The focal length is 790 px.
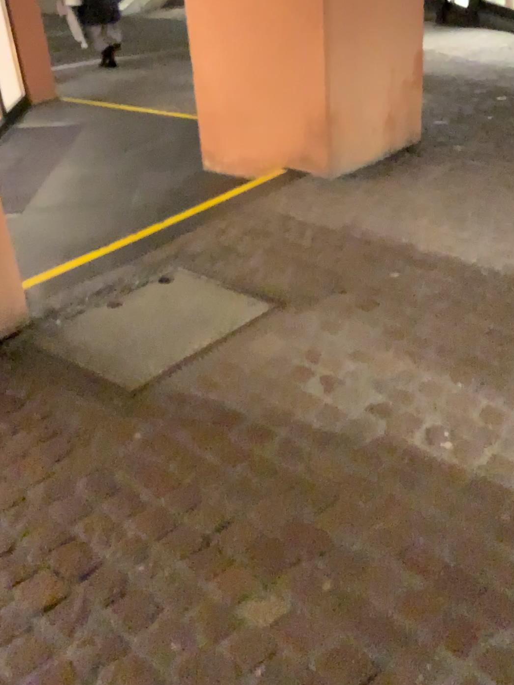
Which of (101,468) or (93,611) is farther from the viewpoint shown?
(101,468)

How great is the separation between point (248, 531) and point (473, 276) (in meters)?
1.63

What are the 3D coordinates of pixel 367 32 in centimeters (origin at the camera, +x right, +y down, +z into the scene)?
(58, -162, 403)

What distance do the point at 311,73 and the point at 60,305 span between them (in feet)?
6.07

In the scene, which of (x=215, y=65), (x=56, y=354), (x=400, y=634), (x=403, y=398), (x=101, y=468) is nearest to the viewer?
(x=400, y=634)

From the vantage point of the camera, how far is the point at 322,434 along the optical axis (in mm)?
2254

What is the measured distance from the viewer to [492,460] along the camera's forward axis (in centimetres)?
213

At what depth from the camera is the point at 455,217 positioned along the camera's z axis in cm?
367

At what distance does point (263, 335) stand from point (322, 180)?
1.65 metres

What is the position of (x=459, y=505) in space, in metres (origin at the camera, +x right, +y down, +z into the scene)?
(0.50, 0.40, 1.98)

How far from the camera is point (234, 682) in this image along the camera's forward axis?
61.8 inches

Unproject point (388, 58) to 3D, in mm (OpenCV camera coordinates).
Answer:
(735, -1579, 4295)

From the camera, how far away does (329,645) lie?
1636mm

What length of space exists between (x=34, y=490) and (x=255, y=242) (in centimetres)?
171

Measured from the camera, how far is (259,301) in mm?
2976

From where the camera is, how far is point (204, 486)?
2.07 m

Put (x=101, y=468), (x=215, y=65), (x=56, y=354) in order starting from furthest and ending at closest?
1. (x=215, y=65)
2. (x=56, y=354)
3. (x=101, y=468)

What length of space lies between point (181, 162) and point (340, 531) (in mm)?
3462

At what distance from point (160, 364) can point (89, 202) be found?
209cm

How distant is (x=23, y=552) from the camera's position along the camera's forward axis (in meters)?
1.86

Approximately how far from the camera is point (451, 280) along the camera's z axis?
3.08m

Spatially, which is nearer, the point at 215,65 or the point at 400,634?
the point at 400,634
